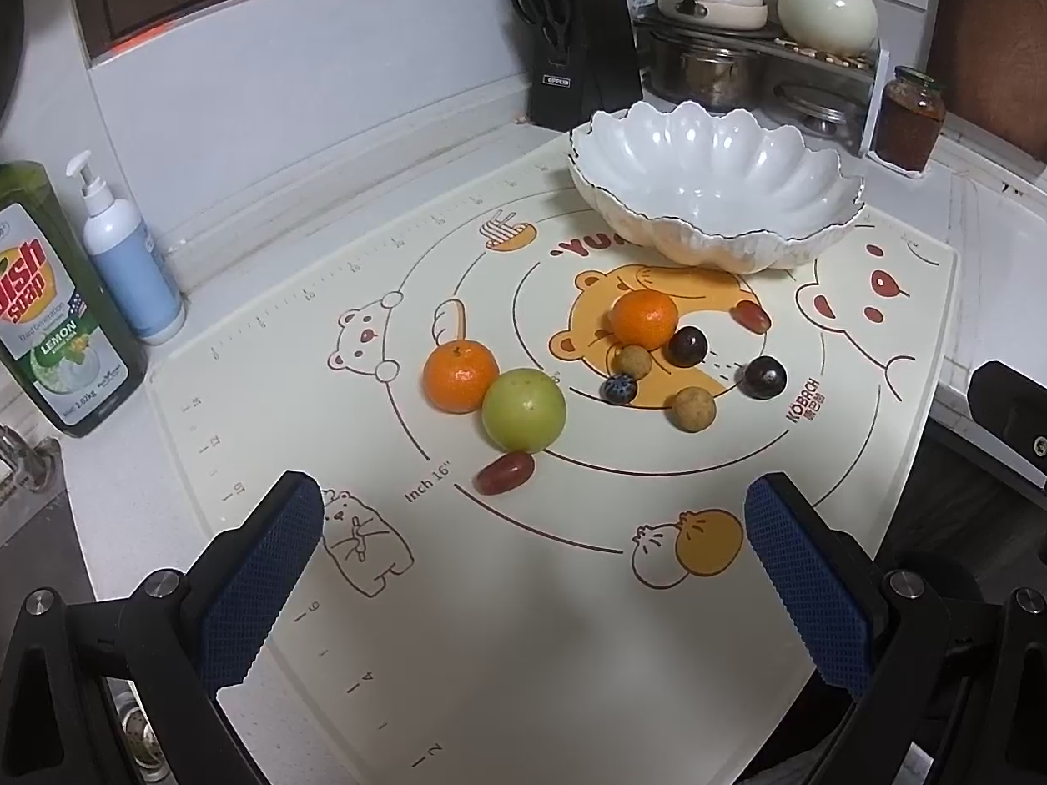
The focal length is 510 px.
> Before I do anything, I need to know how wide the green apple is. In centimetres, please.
Just about 4.7 centimeters.
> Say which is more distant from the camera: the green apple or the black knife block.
It would be the black knife block.
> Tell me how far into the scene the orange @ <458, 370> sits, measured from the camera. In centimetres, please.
Somewhere near 30.5 centimeters.
